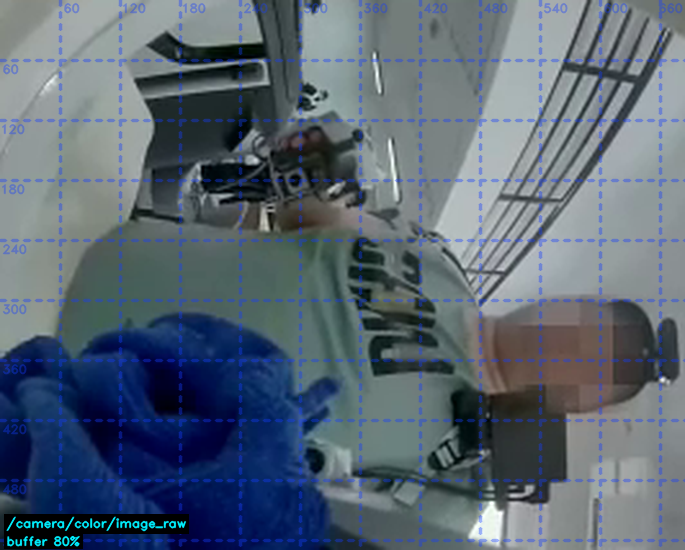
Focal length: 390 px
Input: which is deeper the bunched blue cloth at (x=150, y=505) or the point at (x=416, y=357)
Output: the point at (x=416, y=357)
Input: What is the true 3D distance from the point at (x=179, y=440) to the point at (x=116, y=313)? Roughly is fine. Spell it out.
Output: twenty inches
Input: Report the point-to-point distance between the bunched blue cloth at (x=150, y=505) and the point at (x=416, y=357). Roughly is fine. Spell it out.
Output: twenty-two inches
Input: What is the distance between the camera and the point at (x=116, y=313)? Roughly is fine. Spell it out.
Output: nineteen inches
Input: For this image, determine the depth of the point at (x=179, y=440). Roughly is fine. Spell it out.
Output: three inches
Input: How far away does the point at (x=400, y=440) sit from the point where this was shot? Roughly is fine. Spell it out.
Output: twenty-one inches
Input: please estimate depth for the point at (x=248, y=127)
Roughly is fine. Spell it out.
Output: thirty-nine inches
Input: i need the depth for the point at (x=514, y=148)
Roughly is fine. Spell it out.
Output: one hundred thirty-eight inches
